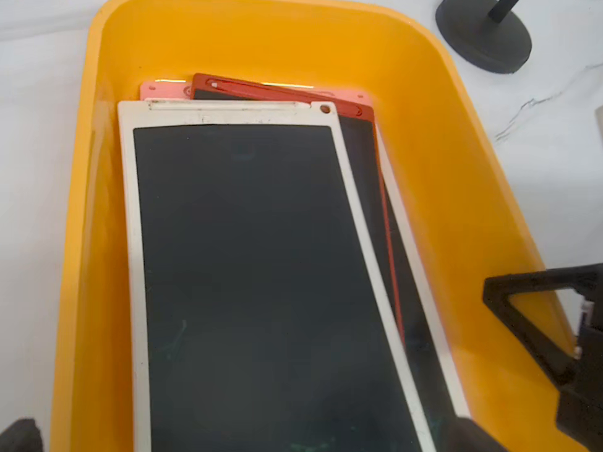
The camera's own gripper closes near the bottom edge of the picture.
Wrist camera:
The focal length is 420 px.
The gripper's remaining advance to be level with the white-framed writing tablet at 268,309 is 5 inches.
